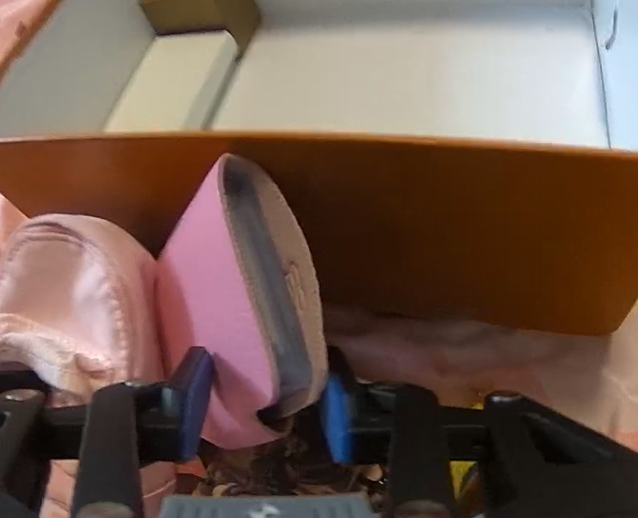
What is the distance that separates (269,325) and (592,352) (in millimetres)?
157

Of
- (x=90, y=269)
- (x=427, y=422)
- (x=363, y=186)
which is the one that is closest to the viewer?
(x=427, y=422)

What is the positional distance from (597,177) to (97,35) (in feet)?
0.960

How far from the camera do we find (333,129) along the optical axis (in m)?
0.298

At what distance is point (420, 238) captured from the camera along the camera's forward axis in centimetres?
17.7

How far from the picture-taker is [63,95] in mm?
278

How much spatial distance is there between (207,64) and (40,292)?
0.188 metres

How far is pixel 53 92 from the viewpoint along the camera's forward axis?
270 millimetres

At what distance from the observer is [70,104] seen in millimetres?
284

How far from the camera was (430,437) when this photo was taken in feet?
0.266

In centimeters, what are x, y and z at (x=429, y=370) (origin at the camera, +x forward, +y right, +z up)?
(22.5, 4.7, -4.7)

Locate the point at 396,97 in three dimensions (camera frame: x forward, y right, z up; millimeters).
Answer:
(297, 45, 91)

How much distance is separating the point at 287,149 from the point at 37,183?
135 millimetres

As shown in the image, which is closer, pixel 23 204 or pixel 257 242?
pixel 257 242

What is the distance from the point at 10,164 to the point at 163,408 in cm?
17.1

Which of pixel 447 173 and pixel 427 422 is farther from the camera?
pixel 447 173

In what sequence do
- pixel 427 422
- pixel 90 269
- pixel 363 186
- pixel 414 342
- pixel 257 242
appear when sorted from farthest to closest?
pixel 414 342 → pixel 90 269 → pixel 363 186 → pixel 257 242 → pixel 427 422

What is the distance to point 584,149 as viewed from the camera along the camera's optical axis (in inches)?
4.76

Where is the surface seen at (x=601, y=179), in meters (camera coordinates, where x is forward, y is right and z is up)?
(0.126, 0.074, 0.019)

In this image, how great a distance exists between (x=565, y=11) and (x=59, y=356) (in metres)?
0.335

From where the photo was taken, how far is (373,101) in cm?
30.1

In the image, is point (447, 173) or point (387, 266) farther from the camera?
point (387, 266)

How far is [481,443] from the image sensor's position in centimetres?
8.5
